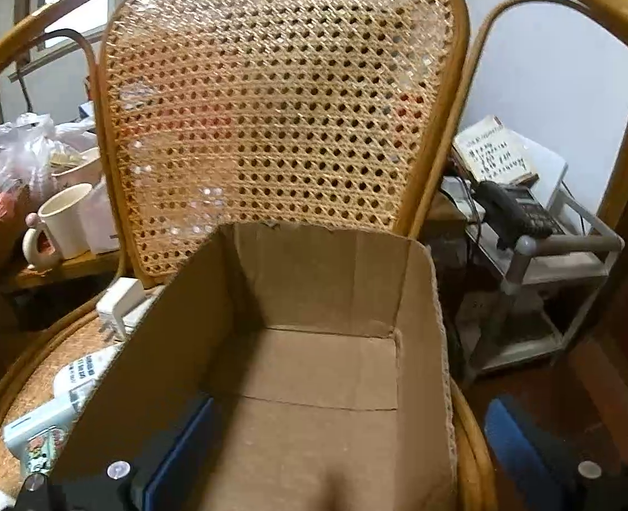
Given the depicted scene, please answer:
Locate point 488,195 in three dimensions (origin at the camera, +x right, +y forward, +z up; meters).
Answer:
(0.357, 0.641, 0.134)

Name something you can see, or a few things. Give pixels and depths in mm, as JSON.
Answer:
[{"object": "box", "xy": [312, 277], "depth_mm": 275}, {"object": "telephone", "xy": [517, 211], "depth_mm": 546}, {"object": "cart", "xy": [550, 266], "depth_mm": 548}]

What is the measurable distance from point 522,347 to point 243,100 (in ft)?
2.62

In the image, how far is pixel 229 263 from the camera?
0.28 m

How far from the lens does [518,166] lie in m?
0.72

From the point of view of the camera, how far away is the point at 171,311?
204 millimetres

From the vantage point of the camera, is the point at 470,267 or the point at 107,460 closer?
the point at 107,460

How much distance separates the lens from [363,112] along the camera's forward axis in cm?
28.4

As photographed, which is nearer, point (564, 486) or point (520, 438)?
point (564, 486)

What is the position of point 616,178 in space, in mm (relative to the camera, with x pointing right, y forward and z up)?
(685, 547, 213)

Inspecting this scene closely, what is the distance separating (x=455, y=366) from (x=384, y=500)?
25.48 inches

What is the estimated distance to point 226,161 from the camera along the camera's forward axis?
0.33 metres

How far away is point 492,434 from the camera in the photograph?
9.1 cm

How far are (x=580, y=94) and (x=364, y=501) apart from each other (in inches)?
37.42

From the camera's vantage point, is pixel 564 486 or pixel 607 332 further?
pixel 607 332

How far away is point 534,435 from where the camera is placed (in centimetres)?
7.1

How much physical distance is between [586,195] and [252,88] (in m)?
0.81

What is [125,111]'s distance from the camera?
306 mm
